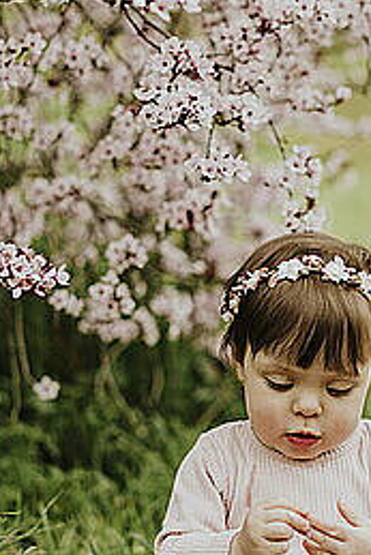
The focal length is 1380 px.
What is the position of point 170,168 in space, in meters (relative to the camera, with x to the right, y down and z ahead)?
(-0.04, -0.29, 3.65)

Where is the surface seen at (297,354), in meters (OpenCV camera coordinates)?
(0.20, 0.14, 2.52)

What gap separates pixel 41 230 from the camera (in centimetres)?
387

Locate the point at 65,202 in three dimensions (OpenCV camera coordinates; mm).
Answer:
(-332, -209, 3840)

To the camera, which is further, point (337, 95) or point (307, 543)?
point (337, 95)

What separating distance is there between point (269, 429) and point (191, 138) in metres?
1.43

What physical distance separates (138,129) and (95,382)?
1.07 metres

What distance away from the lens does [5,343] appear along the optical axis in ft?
14.0

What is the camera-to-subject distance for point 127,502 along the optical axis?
13.0 feet

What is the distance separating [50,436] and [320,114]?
124cm

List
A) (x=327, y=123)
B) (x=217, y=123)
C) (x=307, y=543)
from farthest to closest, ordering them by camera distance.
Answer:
(x=327, y=123) > (x=217, y=123) > (x=307, y=543)

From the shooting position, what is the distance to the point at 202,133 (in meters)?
3.83

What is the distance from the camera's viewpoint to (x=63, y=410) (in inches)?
166

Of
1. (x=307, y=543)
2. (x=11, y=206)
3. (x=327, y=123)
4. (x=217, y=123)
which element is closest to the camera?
(x=307, y=543)

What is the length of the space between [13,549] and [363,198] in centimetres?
1015

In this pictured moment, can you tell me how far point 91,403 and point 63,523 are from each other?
699 millimetres

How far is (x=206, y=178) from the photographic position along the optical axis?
10.2 feet

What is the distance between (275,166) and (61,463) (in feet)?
4.18

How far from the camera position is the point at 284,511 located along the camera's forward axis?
8.03ft

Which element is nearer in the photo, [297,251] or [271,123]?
[297,251]

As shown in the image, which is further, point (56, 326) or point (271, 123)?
point (56, 326)

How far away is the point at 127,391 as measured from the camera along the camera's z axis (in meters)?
4.48

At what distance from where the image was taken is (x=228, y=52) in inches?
132
